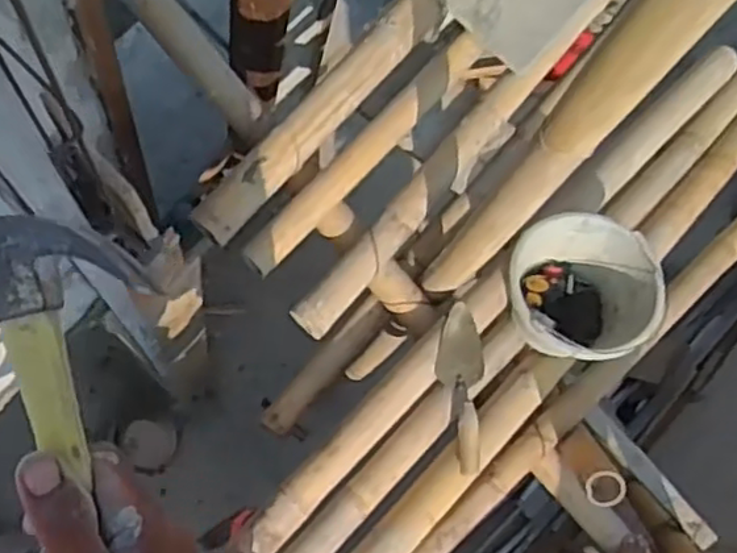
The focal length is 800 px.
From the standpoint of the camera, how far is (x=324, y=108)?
4.674 ft

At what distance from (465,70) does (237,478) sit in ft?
5.688

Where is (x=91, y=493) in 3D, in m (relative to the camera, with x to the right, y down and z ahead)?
(-0.121, 0.094, 0.332)

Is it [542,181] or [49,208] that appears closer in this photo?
[49,208]

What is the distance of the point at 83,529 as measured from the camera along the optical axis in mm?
315

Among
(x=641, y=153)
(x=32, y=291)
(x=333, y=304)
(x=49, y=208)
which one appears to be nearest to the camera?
(x=32, y=291)

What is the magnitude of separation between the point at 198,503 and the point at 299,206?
5.535 feet

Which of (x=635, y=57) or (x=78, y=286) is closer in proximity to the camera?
(x=635, y=57)

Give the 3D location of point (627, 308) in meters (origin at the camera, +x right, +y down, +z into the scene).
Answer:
(0.428, 0.059, 1.352)

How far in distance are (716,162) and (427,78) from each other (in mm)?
577

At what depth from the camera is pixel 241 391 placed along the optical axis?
8.818 ft

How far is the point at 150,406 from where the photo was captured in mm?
2715

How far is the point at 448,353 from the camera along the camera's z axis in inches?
54.06

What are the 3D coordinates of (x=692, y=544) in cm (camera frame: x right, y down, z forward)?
(59.4, 49.4, 144.3)

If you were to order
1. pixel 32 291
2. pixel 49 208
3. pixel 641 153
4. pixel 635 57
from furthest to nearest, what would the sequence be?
pixel 641 153
pixel 635 57
pixel 49 208
pixel 32 291

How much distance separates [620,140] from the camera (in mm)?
1571

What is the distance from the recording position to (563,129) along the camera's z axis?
89.4cm

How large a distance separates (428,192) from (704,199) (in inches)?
20.75

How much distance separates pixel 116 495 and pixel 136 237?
71.1 cm

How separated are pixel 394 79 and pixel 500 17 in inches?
8.83

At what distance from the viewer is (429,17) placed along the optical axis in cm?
145.6

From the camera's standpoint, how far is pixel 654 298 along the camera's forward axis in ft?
4.279

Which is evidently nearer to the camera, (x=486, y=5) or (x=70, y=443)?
(x=70, y=443)
